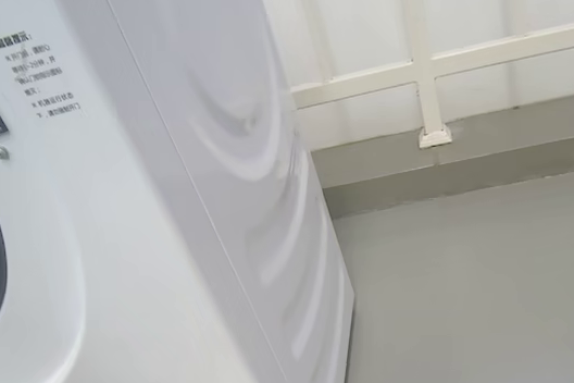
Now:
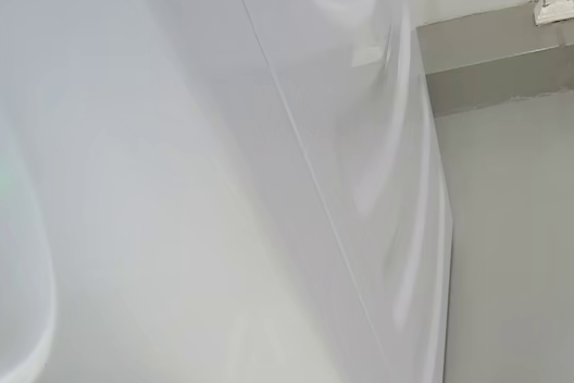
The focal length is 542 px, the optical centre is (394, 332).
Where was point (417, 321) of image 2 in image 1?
[314, 357]
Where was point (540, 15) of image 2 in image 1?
[422, 141]
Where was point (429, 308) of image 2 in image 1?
[327, 351]
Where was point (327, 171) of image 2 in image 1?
[240, 257]
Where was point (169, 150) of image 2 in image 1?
[154, 249]
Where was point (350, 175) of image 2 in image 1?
[256, 260]
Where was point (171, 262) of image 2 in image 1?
[151, 306]
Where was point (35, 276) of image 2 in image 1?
[68, 319]
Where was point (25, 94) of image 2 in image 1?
[85, 224]
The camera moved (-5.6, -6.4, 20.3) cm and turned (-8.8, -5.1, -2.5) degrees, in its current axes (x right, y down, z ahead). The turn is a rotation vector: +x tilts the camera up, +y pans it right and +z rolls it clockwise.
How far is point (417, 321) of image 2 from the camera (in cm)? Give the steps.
In image 1: (314, 357)
Lens distortion: small
Without the rotation = (314, 357) rotated by (8.8, 5.1, 2.5) degrees = (363, 271)
Parallax in x = 363 − 417 = -54 px
Pixels from centre = 363 − 394 = -31 px
Depth = (focal length × move right − pixels from centre × move ahead) ÷ parallax = (542 × (-5.6) − (-31) × 20.3) ÷ (-54) = (-3035.2 − (-629.3)) ÷ (-54) = -2405.9 ÷ (-54) = 44.6 cm
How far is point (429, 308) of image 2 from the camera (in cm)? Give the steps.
In image 1: (327, 351)
Lens distortion: small
Without the rotation = (327, 351) rotated by (8.8, 5.1, 2.5) degrees = (376, 266)
Parallax in x = 376 − 429 = -53 px
Pixels from centre = 376 − 394 = -18 px
Depth = (focal length × move right − pixels from centre × move ahead) ÷ parallax = (542 × (-5.6) − (-18) × 20.3) ÷ (-53) = (-3035.2 − (-365.4)) ÷ (-53) = -2669.8 ÷ (-53) = 50.4 cm
